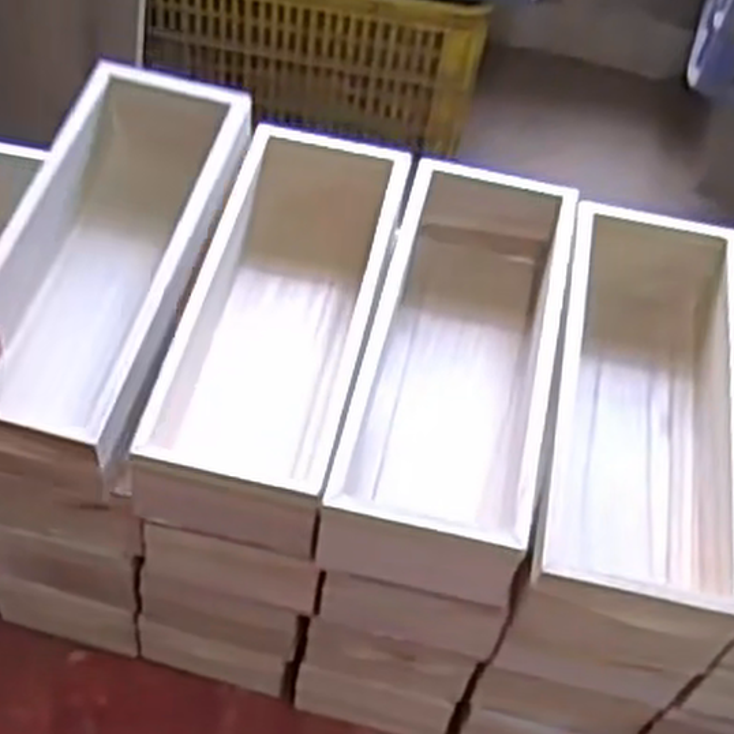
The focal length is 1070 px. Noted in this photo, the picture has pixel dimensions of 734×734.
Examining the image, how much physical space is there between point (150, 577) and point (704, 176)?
1507mm

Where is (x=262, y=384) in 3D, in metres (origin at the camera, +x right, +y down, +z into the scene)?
(-0.064, 0.011, 0.649)

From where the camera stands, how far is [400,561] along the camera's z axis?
0.554 m

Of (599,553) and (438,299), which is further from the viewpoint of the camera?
(438,299)

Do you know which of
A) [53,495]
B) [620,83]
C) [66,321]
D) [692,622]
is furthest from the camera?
[620,83]

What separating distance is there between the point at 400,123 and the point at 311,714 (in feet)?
3.948

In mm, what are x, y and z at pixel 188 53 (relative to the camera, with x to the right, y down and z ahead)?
(-280, -483, 1712)

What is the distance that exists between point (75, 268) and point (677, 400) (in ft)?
1.278

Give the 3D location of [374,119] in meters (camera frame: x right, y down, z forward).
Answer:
(0.008, -0.385, 1.746)

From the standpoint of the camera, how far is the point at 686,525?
61.0 centimetres

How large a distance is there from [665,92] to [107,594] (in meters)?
1.514

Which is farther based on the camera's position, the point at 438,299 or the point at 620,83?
the point at 620,83

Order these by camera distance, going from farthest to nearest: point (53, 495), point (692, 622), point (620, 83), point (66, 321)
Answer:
point (620, 83)
point (66, 321)
point (53, 495)
point (692, 622)

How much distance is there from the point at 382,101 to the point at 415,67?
3.15 inches

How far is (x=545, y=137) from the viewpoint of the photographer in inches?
77.42

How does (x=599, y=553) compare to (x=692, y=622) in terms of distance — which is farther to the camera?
(x=599, y=553)

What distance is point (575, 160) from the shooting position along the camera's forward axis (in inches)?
77.15

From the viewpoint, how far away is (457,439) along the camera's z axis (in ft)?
2.091

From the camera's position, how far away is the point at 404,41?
1648 mm

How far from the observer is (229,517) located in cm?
55.6

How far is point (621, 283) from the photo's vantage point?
0.741m

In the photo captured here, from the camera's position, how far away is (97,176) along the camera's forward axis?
721mm

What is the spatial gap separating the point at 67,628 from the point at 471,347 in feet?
1.089
